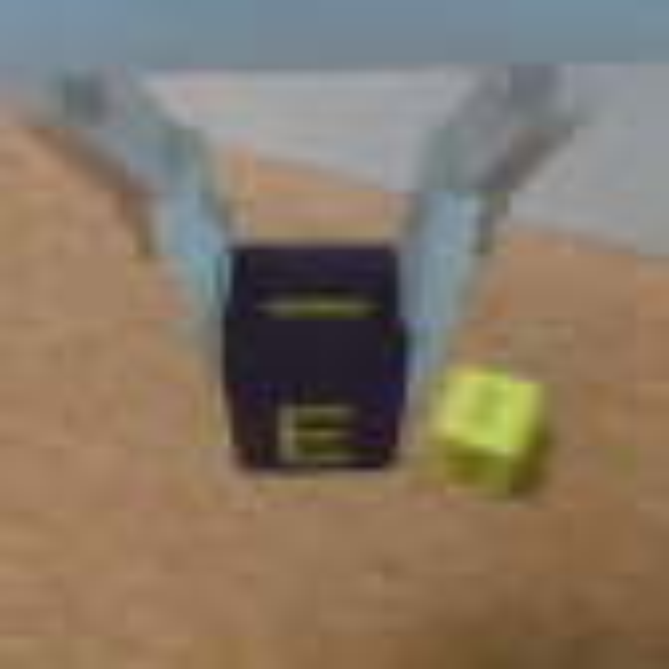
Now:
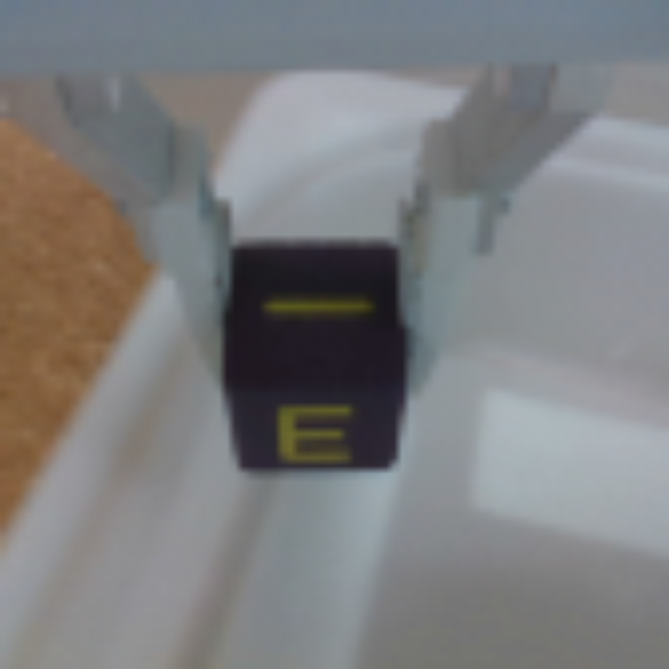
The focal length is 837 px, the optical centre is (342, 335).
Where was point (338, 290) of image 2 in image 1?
moved
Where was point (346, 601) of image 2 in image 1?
out of view
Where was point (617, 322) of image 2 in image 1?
out of view
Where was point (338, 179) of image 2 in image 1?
out of view
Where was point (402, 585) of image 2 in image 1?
out of view
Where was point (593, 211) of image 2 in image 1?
out of view
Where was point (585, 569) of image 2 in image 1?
out of view
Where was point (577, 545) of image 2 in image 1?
out of view
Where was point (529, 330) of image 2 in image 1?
out of view
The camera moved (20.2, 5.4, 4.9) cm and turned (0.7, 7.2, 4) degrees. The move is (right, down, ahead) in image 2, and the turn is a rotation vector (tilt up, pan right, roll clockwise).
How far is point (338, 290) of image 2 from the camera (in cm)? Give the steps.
Match in image 1: it moved, so can't triangulate
Estimated depth ≈ 18.3 cm
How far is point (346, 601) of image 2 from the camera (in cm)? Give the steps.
Match in image 1: out of view, so can't triangulate
Estimated depth ≈ 25.6 cm
